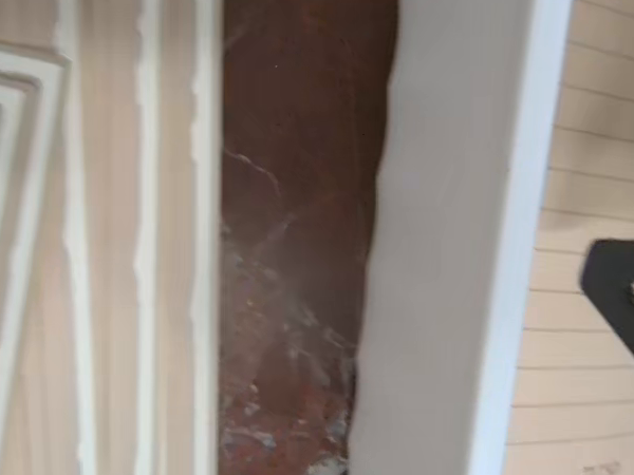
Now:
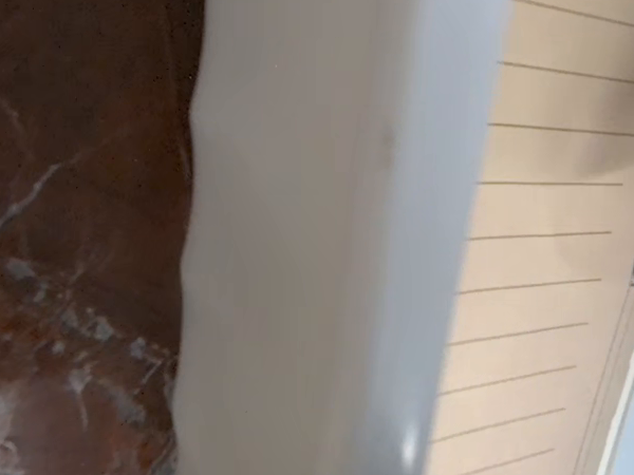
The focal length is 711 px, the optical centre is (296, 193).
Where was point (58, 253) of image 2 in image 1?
[290, 267]
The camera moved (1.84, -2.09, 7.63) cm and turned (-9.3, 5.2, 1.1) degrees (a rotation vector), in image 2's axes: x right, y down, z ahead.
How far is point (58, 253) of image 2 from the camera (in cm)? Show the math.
In image 1: (290, 267)
Lens distortion: small
With the camera's turn undone = (290, 267) rotated by (9.3, -5.2, -1.1) degrees = (226, 152)
Disparity in x = 226 - 58 = 168 px
Pixels from centre = 226 - 296 = -70 px
Depth = (focal length × move right - pixels from centre × move ahead) / disparity = (711 × 1.84 - (-70) × 7.63) / 168 = (1308.24 - (-534.1)) / 168 = 1842.34 / 168 = 11.0 cm
